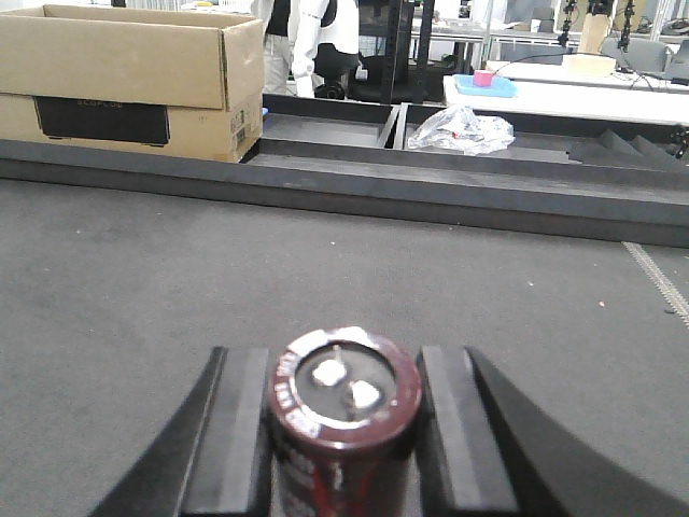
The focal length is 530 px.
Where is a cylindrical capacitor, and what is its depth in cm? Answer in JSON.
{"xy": [346, 388], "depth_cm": 9.6}
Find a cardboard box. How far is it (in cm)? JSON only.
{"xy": [121, 80], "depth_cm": 93.0}
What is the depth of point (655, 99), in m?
2.19
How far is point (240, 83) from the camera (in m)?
1.00
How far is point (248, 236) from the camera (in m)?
0.87
